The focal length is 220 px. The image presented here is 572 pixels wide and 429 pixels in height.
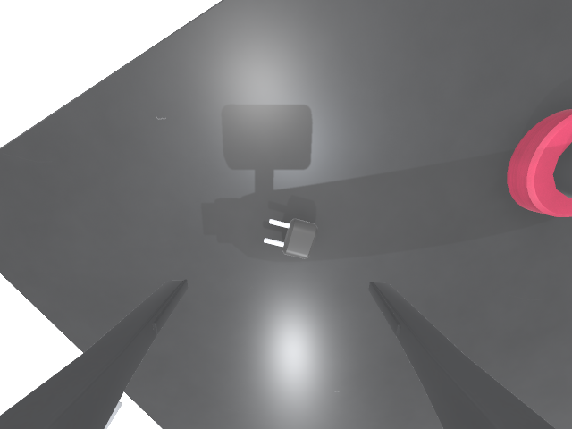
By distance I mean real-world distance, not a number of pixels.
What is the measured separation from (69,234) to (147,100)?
147mm

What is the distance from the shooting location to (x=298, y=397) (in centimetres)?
27.8

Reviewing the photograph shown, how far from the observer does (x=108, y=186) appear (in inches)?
7.80

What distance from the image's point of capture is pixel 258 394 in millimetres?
276

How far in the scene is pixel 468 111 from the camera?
186 millimetres

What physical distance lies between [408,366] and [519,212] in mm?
206

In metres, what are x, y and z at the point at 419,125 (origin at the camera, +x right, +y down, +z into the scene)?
(0.112, -0.075, 0.189)

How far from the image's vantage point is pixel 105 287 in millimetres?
228

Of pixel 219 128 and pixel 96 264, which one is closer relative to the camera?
pixel 219 128

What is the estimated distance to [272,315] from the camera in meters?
0.24

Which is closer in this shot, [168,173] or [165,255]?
[168,173]

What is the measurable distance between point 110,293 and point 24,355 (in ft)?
5.10

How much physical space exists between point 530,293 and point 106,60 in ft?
3.86

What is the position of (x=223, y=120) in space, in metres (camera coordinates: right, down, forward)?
(-0.051, -0.077, 0.184)

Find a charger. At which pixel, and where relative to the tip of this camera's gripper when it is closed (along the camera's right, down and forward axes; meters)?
[296, 238], offset (0.012, -0.010, 0.098)

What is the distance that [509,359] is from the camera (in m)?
0.27

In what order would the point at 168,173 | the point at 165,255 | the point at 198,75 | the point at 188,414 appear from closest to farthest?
1. the point at 198,75
2. the point at 168,173
3. the point at 165,255
4. the point at 188,414

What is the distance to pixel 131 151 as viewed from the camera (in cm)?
19.0
